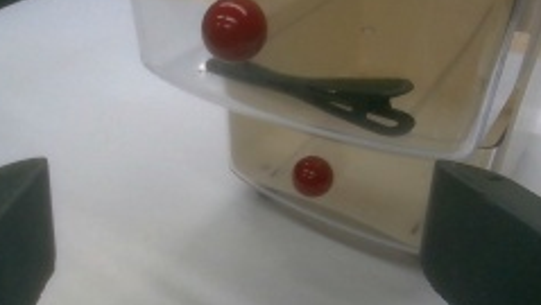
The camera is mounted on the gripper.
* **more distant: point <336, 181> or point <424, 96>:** Point <336, 181>
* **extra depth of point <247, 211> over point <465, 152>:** 5.6 inches
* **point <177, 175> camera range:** 11.8 inches
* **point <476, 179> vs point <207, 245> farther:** Point <207, 245>
